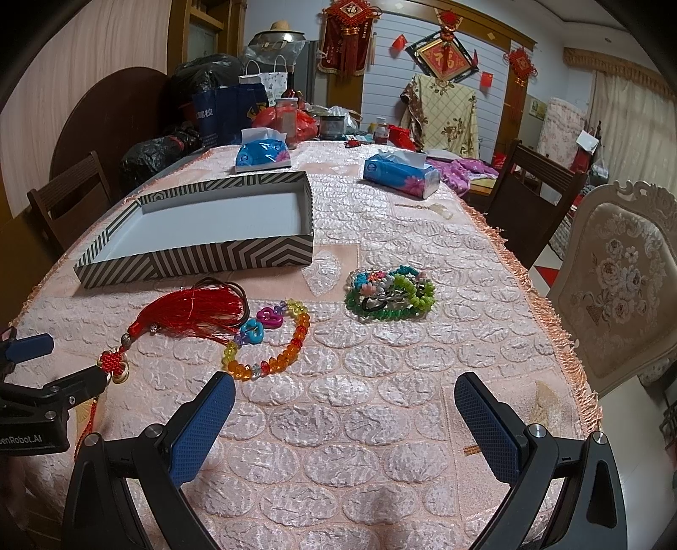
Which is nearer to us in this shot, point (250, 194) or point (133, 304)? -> point (133, 304)
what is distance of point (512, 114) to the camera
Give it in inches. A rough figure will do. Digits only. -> 84
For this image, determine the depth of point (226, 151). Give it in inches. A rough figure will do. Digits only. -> 28
